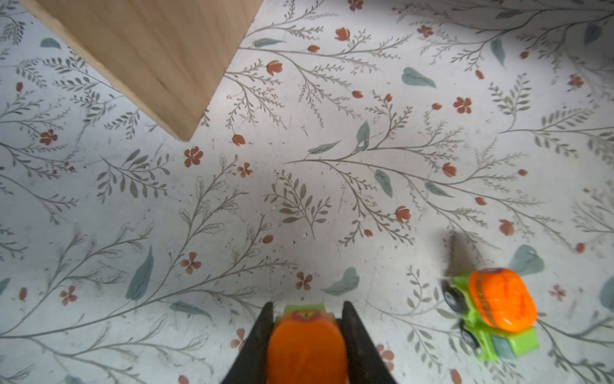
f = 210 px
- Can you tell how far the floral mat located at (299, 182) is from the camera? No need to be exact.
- 7 inches
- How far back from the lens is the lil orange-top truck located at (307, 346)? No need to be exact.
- 3 inches
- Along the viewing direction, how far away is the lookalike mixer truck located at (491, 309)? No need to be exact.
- 5 inches
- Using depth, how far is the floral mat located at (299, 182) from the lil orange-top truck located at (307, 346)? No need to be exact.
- 4 inches
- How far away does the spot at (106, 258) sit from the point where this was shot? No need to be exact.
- 6 inches
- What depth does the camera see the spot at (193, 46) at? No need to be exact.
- 6 inches
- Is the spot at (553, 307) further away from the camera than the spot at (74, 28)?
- yes
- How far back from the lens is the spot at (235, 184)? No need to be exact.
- 7 inches
